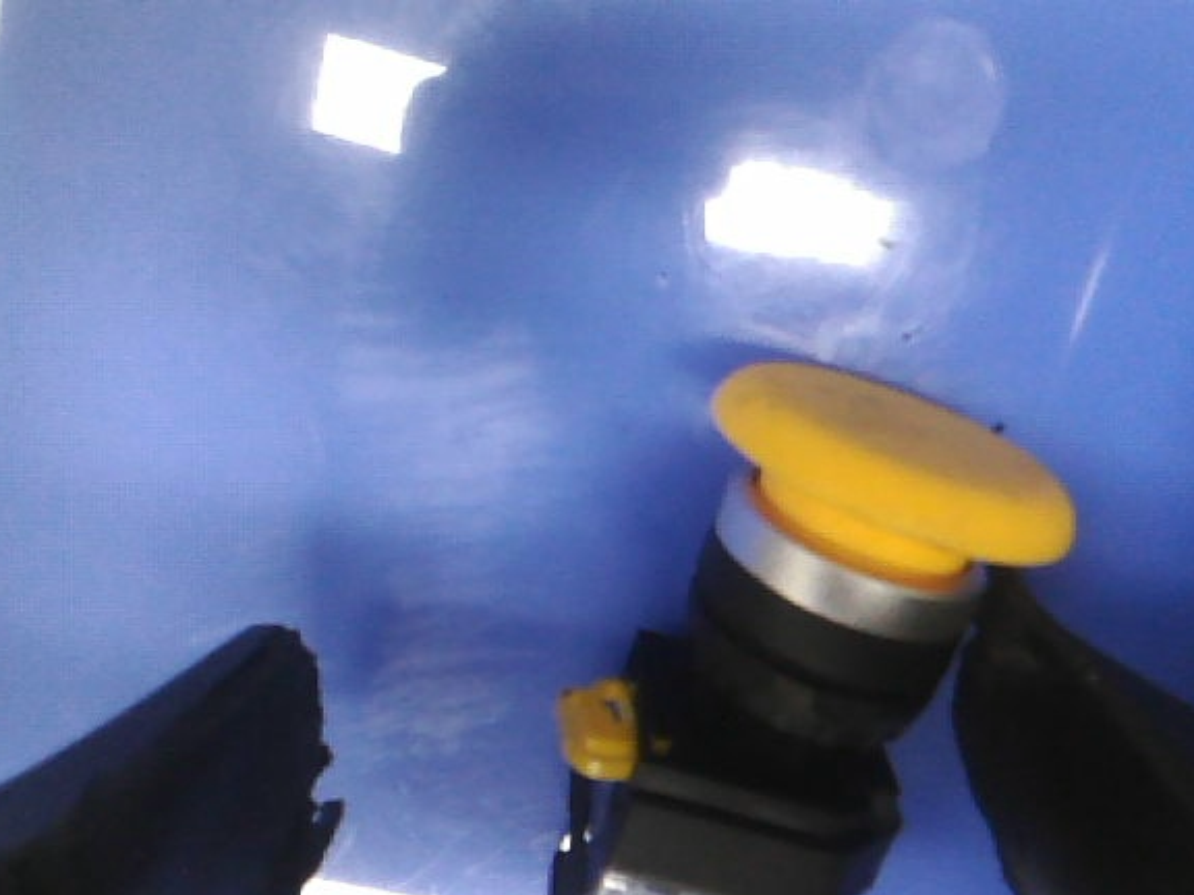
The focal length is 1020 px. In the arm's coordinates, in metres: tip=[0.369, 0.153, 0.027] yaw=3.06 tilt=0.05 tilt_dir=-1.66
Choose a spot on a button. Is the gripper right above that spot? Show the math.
Button: at (846, 624)
Where the gripper would land: (636, 746)
Offset right in the picture ~ 0.019 m
Offset up in the picture ~ 0.021 m
Picture right, in the arm's axes = (cos(yaw), sin(yaw)) = (cos(3.06), sin(3.06)) = (-0.997, 0.082)
Picture up, in the arm's axes = (-sin(yaw), cos(yaw)) = (-0.082, -0.997)
Move = offset right * picture right + offset up * picture up = 0.019 * (-0.997, 0.082) + 0.021 * (-0.082, -0.997) = (-0.021, -0.019) m
New position = tip + move = (0.369, 0.153) + (-0.021, -0.019) = (0.348, 0.134) m
Distance to move = sqrt((-0.021)**2 + (-0.019)**2) = 0.028 m
Lined up (within 0.02 m)? 0.028 >= 0.02, so no
